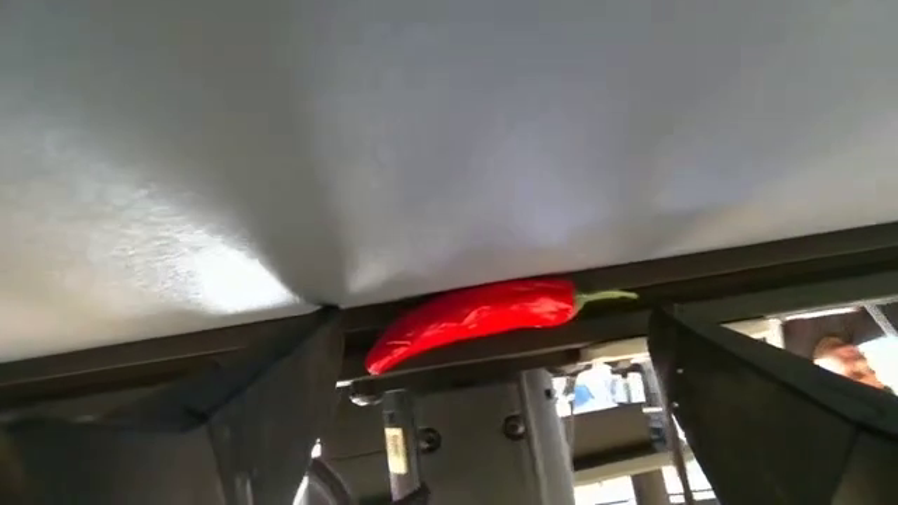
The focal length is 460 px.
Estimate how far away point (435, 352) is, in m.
0.11
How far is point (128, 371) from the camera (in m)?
0.11
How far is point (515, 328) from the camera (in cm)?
11.0
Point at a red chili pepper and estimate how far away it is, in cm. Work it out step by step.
Pixel: (481, 310)
Edges: (488, 284), (501, 332)
Size in the image = sqrt((501 - 488)**2 + (332 - 284)**2) = 50 px
True size ~ 1.1 cm
Depth = focal length * true size / size in the image = 460 * 1.1 / 50 = 10.1 cm
